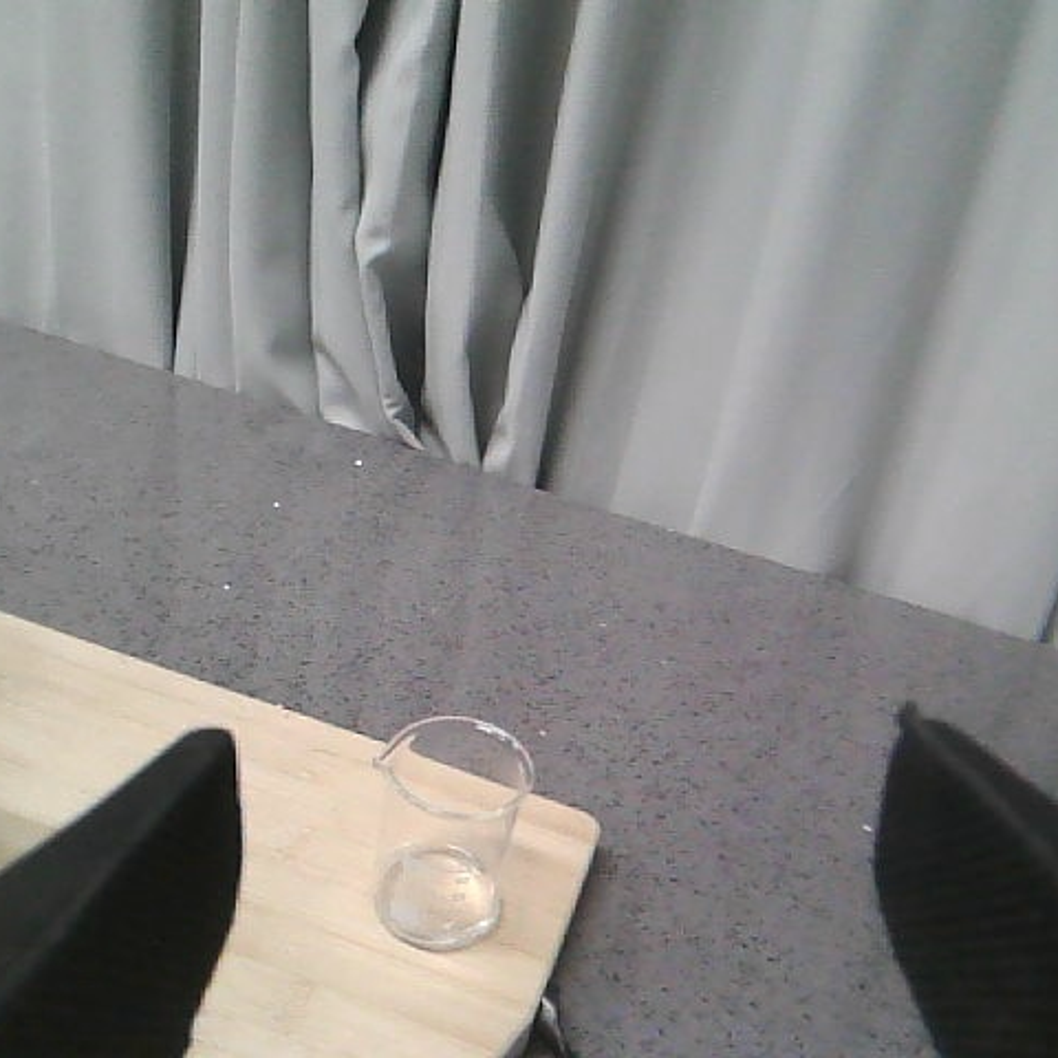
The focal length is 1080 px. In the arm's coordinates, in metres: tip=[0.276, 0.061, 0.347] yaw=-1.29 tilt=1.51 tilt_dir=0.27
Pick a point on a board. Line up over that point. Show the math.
Board: pixel (296, 893)
Going straight down, the gripper lands: below the picture
Offset right in the picture: about -0.062 m
Offset up in the picture: about 0.193 m
Picture right, in the arm's axes = (cos(yaw), sin(yaw)) = (cos(-1.29), sin(-1.29)) = (0.277, -0.961)
Picture up, in the arm's axes = (-sin(yaw), cos(yaw)) = (0.961, 0.277)
Move = offset right * picture right + offset up * picture up = -0.062 * (0.277, -0.961) + 0.193 * (0.961, 0.277) = (0.168, 0.113) m
Target = tip + move = (0.276, 0.061) + (0.168, 0.113) = (0.444, 0.174) m
Length of the move = sqrt(0.168^2 + 0.113^2) = 0.202 m
Lined up to begin with (within 0.02 m)? 0.202 >= 0.02, so no
